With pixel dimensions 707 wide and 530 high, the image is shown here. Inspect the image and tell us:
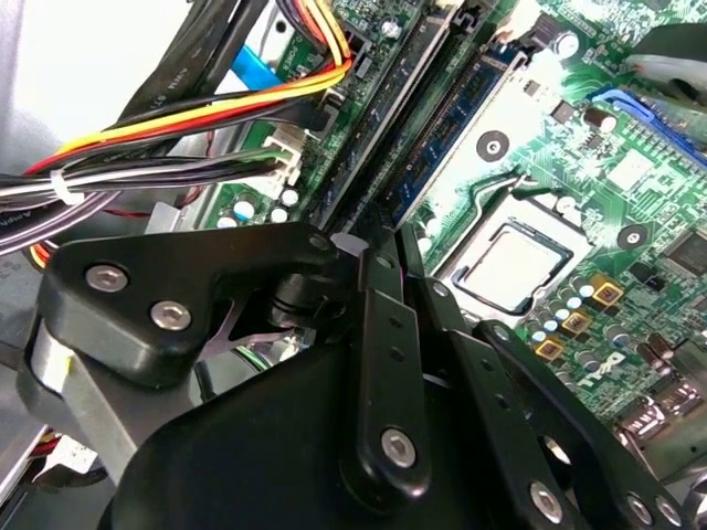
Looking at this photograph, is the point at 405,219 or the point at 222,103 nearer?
the point at 222,103

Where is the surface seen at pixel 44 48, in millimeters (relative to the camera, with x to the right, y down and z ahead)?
(-114, -79, 160)

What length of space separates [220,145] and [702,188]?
187mm

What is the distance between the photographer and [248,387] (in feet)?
0.24

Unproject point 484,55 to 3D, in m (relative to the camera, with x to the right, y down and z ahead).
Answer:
(0.042, -0.065, 0.137)

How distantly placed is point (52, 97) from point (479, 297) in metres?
0.19

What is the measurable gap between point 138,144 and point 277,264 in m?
0.05

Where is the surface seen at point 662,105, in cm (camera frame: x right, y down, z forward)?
(9.1, -4.6, 12.6)

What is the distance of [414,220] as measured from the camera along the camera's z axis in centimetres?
17.7

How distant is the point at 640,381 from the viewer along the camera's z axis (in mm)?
224

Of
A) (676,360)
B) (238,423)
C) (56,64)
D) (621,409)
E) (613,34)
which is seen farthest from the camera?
(621,409)

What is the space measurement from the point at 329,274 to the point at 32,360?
0.217ft

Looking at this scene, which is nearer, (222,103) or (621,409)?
(222,103)

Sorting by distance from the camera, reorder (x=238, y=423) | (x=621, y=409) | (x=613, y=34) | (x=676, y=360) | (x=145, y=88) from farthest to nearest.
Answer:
(x=621, y=409) > (x=676, y=360) > (x=613, y=34) > (x=145, y=88) > (x=238, y=423)

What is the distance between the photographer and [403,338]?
0.301 feet

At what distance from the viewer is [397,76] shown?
0.14 meters

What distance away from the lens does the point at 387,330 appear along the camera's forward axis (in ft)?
0.30

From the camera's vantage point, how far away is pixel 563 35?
14.1 centimetres

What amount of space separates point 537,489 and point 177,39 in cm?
11.0

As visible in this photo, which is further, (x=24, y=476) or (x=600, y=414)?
(x=600, y=414)

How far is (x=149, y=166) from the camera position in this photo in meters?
0.11

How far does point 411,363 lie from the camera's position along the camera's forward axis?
0.09 metres

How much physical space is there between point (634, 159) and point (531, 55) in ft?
0.22
